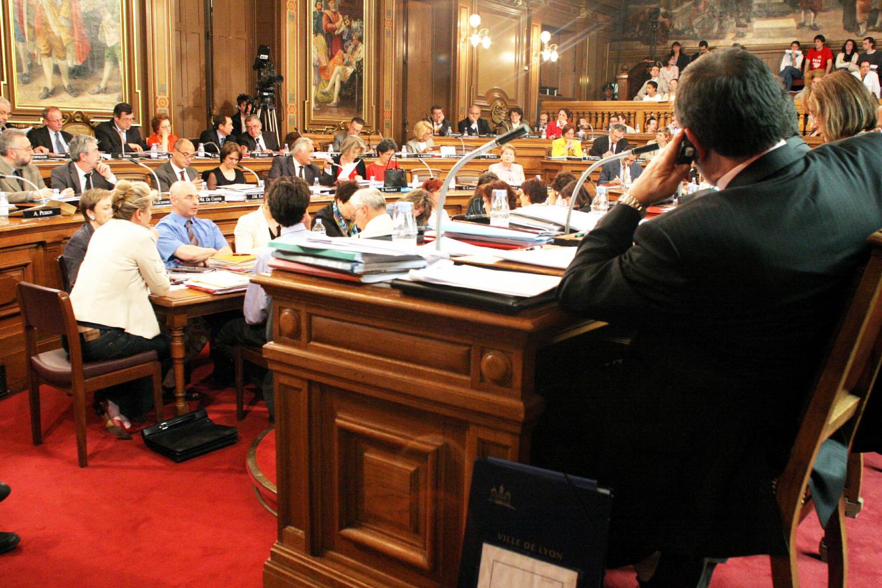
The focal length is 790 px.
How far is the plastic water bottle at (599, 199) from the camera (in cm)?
388.7
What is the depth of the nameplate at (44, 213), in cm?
431.6
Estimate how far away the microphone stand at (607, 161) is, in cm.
214.1
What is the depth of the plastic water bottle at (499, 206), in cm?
255.5
